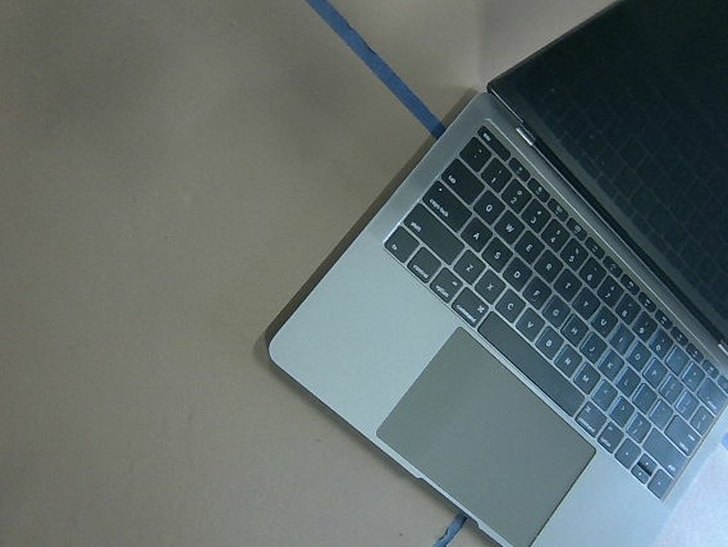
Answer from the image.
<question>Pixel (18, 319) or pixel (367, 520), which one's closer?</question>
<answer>Pixel (18, 319)</answer>
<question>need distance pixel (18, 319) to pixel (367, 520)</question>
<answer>9.0 inches</answer>
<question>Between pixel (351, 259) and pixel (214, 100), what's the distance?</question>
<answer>4.6 inches</answer>
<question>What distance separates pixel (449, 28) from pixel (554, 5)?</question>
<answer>3.1 inches</answer>
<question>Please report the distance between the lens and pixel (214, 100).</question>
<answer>13.2 inches</answer>
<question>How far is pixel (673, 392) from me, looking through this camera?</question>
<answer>16.6 inches</answer>
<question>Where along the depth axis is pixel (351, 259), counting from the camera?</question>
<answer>14.0 inches</answer>
